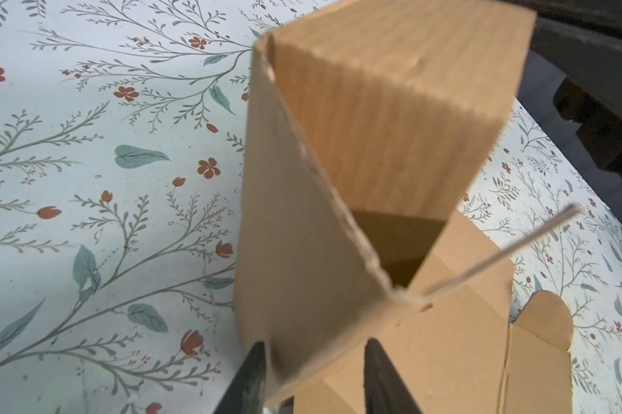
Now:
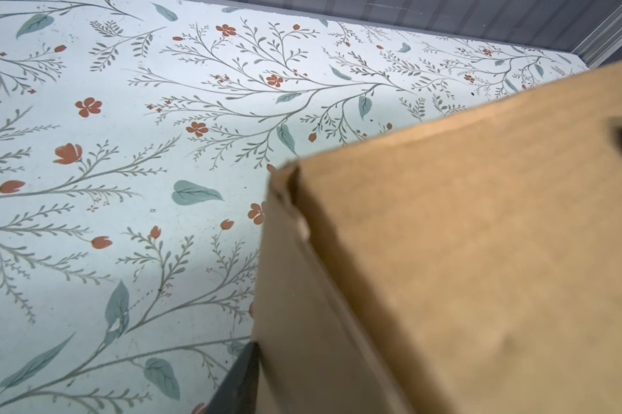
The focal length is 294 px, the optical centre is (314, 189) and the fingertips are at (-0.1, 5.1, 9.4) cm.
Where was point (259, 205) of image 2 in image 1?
[206, 161]
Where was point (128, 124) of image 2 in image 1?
[45, 92]
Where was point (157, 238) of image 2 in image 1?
[109, 202]
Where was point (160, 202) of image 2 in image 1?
[103, 168]
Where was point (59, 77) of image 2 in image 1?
out of view
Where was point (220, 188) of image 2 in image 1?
[164, 149]
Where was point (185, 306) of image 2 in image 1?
[155, 256]
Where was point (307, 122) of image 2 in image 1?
[237, 82]
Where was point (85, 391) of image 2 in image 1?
[72, 344]
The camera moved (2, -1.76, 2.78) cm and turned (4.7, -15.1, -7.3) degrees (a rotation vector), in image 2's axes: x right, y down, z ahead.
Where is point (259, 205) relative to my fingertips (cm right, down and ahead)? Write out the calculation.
In image 1: (206, 161)
Lens distortion: small
With the camera's turn undone = (206, 161) rotated by (-4.7, 15.1, 7.3) degrees = (291, 178)
Disparity in x = 291 − 259 = 32 px
Pixels from centre = 291 − 314 = -23 px
Depth = (focal length × move right − pixels from centre × move ahead) ÷ disparity = (294 × 2 − (-23) × 2.78) ÷ 32 = (588 − (-63.94)) ÷ 32 = 651.94 ÷ 32 = 20.4 cm
Right of the camera = (x − centre x) × depth ÷ focal length = (259 − 314) × 20.4 ÷ 294 = -3.8 cm
Down from the camera = (y − centre y) × depth ÷ focal length = (205 − 189) × 20.4 ÷ 294 = 1.1 cm
Offset = (right, down, depth) − fingertips = (-3.8, 1.1, 20.4) − (-0.1, 5.1, 9.4) = (-3.7, -4.0, 11.0) cm
Would closing now pinch that exact spot? no
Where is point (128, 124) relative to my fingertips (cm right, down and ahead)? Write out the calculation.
In image 1: (45, 92)
Lens distortion: small
With the camera's turn undone = (45, 92) rotated by (-4.7, 15.1, 7.3) degrees = (176, 109)
Disparity in x = 176 − 128 = 48 px
Pixels from centre = 176 − 314 = -138 px
Depth = (focal length × move right − pixels from centre × move ahead) ÷ disparity = (294 × 2 − (-138) × 2.78) ÷ 48 = (588 − (-383.64)) ÷ 48 = 971.64 ÷ 48 = 20.2 cm
Right of the camera ≈ -12.8 cm
Down from the camera ≈ -4.2 cm
Offset = (right, down, depth) − fingertips = (-12.8, -4.2, 20.2) − (-0.1, 5.1, 9.4) = (-12.7, -9.3, 10.8) cm
Would closing now pinch that exact spot? no
